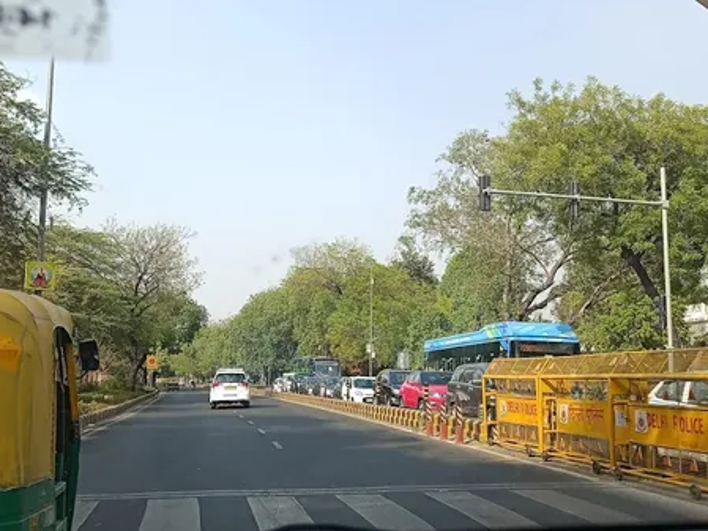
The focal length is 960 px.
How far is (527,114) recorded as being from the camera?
36.8m

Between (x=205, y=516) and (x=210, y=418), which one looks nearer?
(x=205, y=516)

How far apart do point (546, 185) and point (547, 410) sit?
18865mm

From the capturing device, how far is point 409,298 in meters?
72.7

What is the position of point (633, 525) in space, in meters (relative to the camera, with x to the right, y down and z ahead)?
(0.94, 0.88, 3.20)

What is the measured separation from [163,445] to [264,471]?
563 centimetres

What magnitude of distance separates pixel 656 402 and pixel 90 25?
33.9ft

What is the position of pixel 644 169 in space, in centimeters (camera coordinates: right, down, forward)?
(1040, -343, 3447)

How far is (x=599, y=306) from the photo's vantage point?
136 feet

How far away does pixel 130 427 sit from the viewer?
993 inches

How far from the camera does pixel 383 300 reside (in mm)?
72533

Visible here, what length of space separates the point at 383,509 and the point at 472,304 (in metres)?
39.1

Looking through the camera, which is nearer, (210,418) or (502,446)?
(502,446)

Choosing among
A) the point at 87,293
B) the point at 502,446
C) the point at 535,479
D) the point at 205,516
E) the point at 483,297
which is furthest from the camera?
the point at 483,297

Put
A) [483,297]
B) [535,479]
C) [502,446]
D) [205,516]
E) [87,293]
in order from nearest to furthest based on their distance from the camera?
[205,516]
[535,479]
[502,446]
[87,293]
[483,297]

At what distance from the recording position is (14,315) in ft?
14.1

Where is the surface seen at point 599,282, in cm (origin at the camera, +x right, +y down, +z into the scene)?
(1039, 75, 4042)

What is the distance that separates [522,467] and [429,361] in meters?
27.5

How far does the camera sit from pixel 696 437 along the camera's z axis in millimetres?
11223

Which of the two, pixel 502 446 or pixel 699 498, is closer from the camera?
pixel 699 498

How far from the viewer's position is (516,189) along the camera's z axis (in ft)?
117

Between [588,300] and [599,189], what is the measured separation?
883 centimetres

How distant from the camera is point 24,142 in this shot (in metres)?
15.0
